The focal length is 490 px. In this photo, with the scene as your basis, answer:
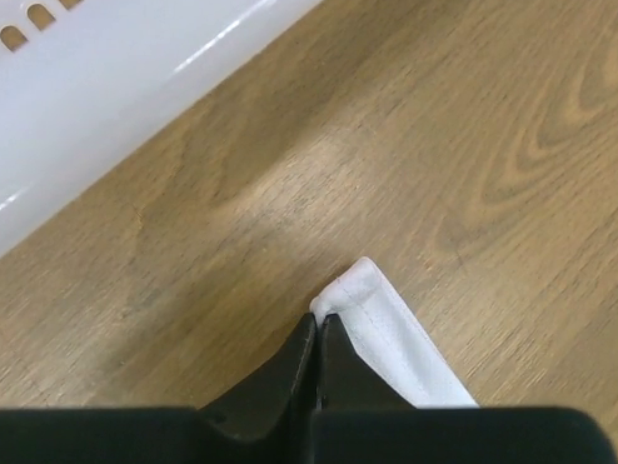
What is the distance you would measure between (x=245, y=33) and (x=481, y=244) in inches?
3.98

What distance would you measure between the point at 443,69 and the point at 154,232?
107 millimetres

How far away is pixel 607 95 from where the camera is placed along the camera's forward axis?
0.172 m

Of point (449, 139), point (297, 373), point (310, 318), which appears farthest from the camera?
point (449, 139)

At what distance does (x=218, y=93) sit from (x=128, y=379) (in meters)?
0.091

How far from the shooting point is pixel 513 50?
0.169 m

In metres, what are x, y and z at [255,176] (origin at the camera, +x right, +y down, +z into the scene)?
(-0.016, -0.017, 0.155)

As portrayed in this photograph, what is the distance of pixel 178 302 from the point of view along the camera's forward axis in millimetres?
150

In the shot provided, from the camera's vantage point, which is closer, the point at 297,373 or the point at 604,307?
the point at 297,373

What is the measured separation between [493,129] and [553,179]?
28 millimetres

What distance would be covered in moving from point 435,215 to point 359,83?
0.050 meters

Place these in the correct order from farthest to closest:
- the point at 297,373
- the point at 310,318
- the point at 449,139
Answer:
1. the point at 449,139
2. the point at 310,318
3. the point at 297,373

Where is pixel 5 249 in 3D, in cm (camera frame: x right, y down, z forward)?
(-8.6, 0.5, 14.4)

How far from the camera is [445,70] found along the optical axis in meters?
0.165

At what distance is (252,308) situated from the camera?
0.501 ft

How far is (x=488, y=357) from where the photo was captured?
0.161 metres

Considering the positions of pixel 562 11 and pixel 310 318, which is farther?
pixel 562 11

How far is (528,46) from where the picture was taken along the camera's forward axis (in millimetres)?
169

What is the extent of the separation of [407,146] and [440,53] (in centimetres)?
3.4

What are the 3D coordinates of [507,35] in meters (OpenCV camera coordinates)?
(0.069, -0.068, 0.169)

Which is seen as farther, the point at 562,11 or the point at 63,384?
the point at 562,11

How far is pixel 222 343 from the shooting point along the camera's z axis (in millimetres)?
151

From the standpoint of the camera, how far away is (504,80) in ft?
0.550
